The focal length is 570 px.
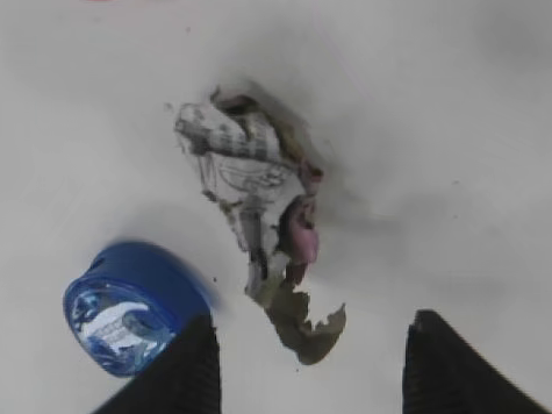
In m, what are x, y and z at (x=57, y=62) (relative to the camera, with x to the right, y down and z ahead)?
(-0.060, -0.040, 0.163)

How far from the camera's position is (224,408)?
0.695 ft

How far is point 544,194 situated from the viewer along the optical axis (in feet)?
0.480

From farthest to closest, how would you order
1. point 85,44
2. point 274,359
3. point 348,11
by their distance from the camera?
point 274,359
point 85,44
point 348,11

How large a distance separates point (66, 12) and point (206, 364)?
104mm

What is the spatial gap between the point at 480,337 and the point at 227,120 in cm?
10.1

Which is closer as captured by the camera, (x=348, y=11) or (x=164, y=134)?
(x=348, y=11)

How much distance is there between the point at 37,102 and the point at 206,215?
5.7 centimetres

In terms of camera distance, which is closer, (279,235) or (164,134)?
(279,235)

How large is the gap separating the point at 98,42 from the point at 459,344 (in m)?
0.120

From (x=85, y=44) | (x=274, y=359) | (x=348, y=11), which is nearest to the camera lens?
(x=348, y=11)

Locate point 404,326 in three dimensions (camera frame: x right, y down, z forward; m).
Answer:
(0.040, 0.037, 0.176)

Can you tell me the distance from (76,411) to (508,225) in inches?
7.04

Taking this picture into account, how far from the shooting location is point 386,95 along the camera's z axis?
0.475 feet

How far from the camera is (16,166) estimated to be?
0.598 feet

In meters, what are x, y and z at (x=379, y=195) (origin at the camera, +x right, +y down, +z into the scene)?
(0.029, -0.003, 0.158)

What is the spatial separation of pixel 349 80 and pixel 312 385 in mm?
107

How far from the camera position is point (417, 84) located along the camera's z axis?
14.2 cm

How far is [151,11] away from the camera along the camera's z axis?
0.150m

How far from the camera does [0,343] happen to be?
222mm

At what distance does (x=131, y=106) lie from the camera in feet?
0.537

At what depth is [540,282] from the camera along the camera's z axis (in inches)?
6.20

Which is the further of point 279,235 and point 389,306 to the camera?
point 389,306
